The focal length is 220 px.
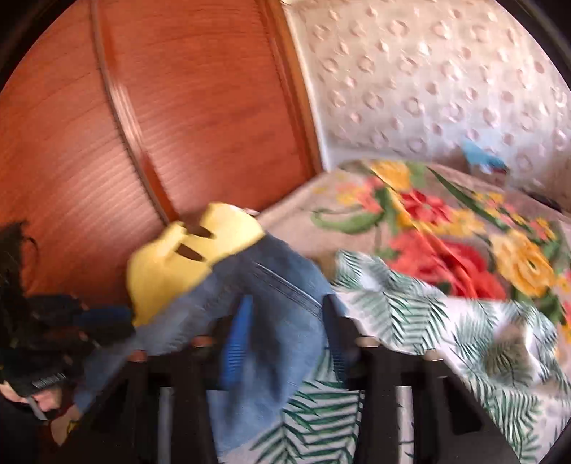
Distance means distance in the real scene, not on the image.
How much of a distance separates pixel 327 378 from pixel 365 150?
1.848 meters

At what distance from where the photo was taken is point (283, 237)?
0.657 meters

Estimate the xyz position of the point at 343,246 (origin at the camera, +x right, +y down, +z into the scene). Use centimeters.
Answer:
(15.6, 3.9, 60.0)

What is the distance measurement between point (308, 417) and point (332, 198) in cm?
73.1

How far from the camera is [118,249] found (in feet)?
1.691

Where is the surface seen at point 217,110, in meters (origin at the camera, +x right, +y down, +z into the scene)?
(-0.219, -0.399, 0.638)

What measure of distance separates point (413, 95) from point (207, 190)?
148.5cm

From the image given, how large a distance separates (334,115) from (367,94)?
1.193ft

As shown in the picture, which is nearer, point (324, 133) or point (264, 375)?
point (264, 375)

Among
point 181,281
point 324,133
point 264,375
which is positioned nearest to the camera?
point 264,375

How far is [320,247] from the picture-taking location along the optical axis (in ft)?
1.987

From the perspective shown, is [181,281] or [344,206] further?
[344,206]

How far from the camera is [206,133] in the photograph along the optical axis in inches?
24.86

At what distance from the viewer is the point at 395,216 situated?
0.686 meters

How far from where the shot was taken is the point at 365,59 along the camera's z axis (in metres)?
1.215

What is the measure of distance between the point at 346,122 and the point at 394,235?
1.393 meters

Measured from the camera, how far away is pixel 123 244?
1.731ft

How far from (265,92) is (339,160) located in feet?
4.271

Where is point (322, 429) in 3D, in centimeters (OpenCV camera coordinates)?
(3.0, 15.8, 12.8)

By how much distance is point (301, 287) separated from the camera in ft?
0.541

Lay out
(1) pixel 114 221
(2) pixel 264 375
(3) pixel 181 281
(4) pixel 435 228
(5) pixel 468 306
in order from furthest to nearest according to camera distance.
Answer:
(4) pixel 435 228 > (1) pixel 114 221 > (3) pixel 181 281 > (5) pixel 468 306 > (2) pixel 264 375

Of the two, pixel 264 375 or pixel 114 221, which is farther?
pixel 114 221

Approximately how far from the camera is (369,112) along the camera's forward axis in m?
1.485
